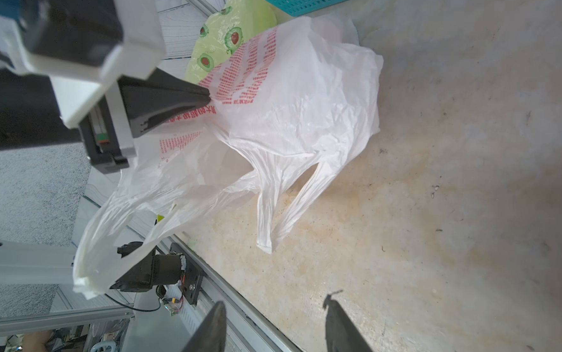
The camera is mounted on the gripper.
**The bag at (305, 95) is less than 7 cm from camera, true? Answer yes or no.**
No

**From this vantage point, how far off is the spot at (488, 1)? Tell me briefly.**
Its depth is about 20.0 cm.

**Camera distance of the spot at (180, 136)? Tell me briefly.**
About 20.4 cm.

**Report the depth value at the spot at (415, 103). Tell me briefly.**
22.4 cm or so.

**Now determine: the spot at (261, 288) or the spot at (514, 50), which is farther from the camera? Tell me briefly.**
The spot at (261, 288) is further.

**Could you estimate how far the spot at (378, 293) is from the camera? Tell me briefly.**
Close to 20.9 cm.

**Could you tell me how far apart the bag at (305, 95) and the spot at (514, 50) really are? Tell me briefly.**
Just about 17.8 cm.

